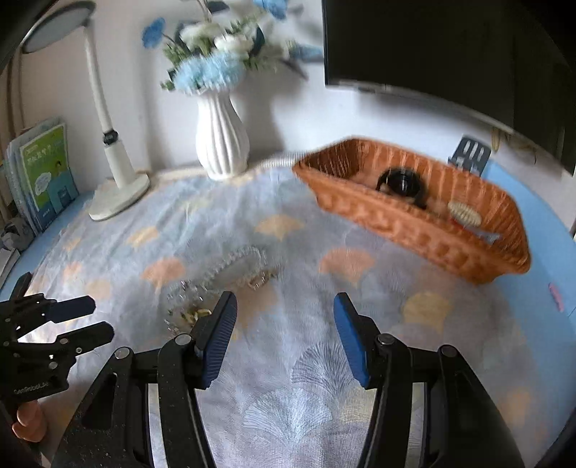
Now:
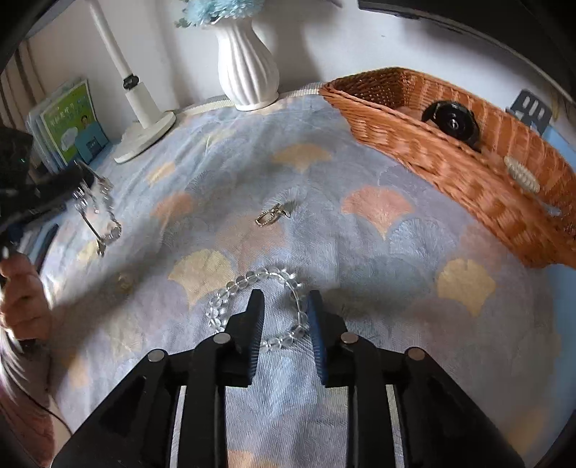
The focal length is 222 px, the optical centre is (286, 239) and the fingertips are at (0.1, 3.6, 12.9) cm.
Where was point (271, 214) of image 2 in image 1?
[261, 278]
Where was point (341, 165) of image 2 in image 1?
[313, 233]
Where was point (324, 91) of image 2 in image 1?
[297, 169]
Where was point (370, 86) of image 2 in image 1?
[332, 158]
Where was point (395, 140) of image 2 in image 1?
[356, 208]
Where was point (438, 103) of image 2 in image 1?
[389, 170]
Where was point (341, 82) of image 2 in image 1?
[310, 158]
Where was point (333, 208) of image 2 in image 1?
[312, 269]
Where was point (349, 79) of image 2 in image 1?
[315, 154]
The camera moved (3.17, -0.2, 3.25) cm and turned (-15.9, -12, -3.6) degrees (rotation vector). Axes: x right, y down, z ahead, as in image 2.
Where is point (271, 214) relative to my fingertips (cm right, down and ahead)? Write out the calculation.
Match in image 1: (261, 278)
Lens distortion: small
Corrected for the turn = (261, 278) rotated by (15.9, 12, 3.6) degrees = (308, 216)
Shift in x = 308 - 271 = 37 px
Pixels from centre = 308 - 286 = 22 px
Depth = (focal length * move right - pixels from centre * move ahead) / shift = (222 * 3.17 - 22 * 3.25) / 37 = (703.74 - 71.5) / 37 = 632.24 / 37 = 17.1 cm
Right of the camera = (x - centre x) * depth / focal length = (271 - 286) * 17.1 / 222 = -1.2 cm
Down from the camera = (y - centre y) * depth / focal length = (214 - 239) * 17.1 / 222 = -1.9 cm
From the fingertips = (right, down, depth) - fingertips = (-1.2, -1.9, 17.1) - (0.1, 3.6, 12.9) = (-1.3, -5.5, 4.2) cm
If I closed now, would that point be between the fingertips? no
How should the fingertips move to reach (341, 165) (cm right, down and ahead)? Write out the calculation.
Match in image 1: (313, 233)
Lens distortion: too large to triangulate
Depth: about 19.7 cm
Right of the camera: about 5.1 cm
Down from the camera: about -7.0 cm
From the fingertips = (right, down, depth) - fingertips = (5.1, -7.0, 19.7) - (0.1, 3.6, 12.9) = (5.0, -10.6, 6.8) cm
If I closed now, would that point be between the fingertips? no
